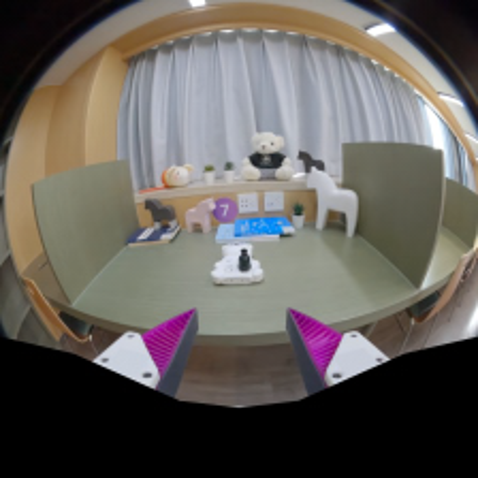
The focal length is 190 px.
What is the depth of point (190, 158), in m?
1.112
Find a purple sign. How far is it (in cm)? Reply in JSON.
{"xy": [225, 212], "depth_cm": 84.5}
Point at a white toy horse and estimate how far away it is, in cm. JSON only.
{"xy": [336, 203], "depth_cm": 66.9}
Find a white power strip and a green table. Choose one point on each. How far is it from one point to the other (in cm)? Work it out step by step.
White power strip: pixel (237, 269), depth: about 47.6 cm
Green table: pixel (150, 289), depth: about 46.5 cm
Gap across the image: about 25.1 cm
Depth gap = 47.6 - 46.5 = 1.1 cm
Total distance = sqrt(gap across the image^2 + depth gap^2) = sqrt(25.1^2 + 1.1^2) = 25.1 cm
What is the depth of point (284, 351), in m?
0.992
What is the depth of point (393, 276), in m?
0.397
